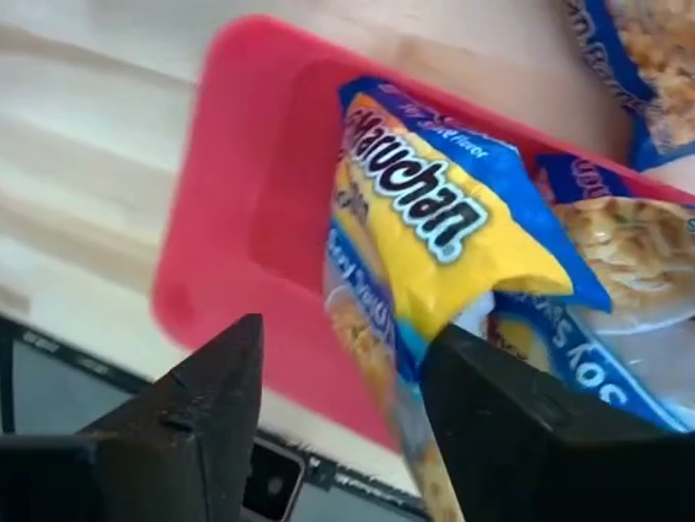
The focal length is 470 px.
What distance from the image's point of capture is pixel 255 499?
0.810 feet

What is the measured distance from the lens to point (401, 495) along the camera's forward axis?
0.928 ft

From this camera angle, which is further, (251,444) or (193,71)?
(193,71)

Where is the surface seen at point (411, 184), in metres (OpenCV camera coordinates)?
(0.016, -0.019, 0.119)

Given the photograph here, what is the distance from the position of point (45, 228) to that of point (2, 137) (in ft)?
0.182

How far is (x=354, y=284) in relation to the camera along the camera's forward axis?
0.425ft

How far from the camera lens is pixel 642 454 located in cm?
4.7

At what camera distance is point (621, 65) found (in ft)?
0.523

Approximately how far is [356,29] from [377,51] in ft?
0.039

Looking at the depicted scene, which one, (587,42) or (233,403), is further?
(587,42)

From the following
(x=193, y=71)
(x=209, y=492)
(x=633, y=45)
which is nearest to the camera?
(x=209, y=492)

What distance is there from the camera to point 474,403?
0.079 metres

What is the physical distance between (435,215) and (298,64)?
0.118 meters

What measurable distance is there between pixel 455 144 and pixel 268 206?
12.2cm

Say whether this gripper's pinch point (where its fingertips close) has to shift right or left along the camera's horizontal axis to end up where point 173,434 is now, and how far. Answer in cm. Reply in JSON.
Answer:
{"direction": "left", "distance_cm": 2.2}

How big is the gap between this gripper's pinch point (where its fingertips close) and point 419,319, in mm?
19

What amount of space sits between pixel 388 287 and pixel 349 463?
207 millimetres

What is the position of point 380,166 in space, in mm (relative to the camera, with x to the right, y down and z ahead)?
(8, -26, 128)

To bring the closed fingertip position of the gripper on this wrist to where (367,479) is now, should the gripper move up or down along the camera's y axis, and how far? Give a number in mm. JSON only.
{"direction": "down", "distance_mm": 113}

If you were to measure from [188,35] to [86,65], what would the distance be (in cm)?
6.0

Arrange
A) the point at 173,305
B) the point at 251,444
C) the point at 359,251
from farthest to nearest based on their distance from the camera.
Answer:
1. the point at 173,305
2. the point at 359,251
3. the point at 251,444

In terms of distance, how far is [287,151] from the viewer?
0.215 m

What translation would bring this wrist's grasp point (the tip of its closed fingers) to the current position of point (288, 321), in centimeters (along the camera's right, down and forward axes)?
(-3.2, 1.4, 13.8)

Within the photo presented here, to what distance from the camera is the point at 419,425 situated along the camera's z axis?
106 millimetres

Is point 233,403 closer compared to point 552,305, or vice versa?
point 233,403

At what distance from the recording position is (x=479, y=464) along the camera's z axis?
7.8 cm

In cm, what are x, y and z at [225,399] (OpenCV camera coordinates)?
(-1.9, 2.1, 7.0)
